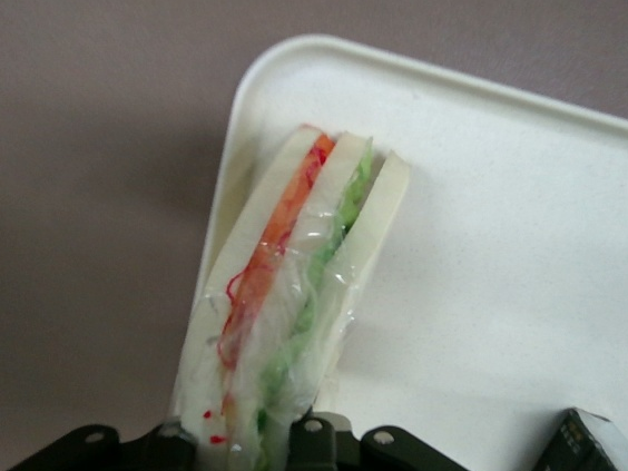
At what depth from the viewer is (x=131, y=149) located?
8.26 inches

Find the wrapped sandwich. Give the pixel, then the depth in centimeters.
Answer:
[288, 303], 12.4 centimeters

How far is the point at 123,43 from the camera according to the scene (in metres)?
0.20

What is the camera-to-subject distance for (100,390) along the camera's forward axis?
24.0 centimetres

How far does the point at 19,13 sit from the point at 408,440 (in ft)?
0.78

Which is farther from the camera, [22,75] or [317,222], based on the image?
[22,75]

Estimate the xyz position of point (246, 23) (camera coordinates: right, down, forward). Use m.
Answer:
(-0.029, -0.093, 0.193)

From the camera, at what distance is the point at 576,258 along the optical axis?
0.19 meters

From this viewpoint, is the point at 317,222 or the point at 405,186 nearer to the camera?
the point at 317,222

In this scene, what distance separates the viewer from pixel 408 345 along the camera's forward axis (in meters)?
0.21

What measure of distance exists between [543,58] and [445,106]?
0.04 metres

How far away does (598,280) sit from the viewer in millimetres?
195

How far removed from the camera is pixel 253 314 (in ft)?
0.40

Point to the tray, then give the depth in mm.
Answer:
(521, 259), 197 mm

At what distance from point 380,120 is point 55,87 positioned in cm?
15.3

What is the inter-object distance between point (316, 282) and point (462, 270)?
9.8 cm

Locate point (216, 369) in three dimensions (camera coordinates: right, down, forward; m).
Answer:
(-0.026, 0.036, 0.116)

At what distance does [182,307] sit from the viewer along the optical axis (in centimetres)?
22.4

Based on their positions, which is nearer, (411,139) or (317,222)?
(317,222)
